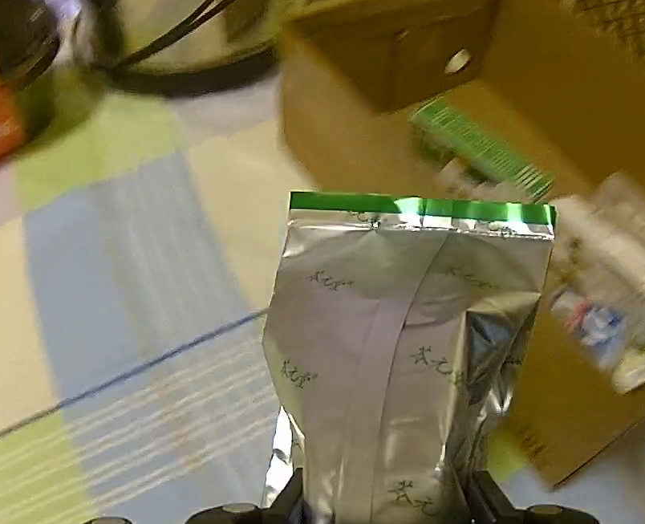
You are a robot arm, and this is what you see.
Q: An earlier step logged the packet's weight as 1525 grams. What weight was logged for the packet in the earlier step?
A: The logged weight was 1525 grams.
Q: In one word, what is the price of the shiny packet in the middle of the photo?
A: Unknown
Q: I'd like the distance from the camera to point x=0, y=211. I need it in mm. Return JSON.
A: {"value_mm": 451}
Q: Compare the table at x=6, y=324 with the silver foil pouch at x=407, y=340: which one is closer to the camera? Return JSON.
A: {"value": "silver foil pouch"}
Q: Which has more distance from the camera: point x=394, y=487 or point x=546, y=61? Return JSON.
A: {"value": "point x=546, y=61"}
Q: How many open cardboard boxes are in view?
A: Just one
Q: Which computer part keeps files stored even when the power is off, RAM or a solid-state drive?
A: A solid-state drive
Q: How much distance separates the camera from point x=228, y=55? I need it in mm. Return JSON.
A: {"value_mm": 497}
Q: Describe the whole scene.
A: A shiny silver packet with a green top edge is held upright by a dark gripper above a checked cloth in blue, green and cream. Behind it on the right is an open brown cardboard box with a few items inside, and dark cables lie at the top left.
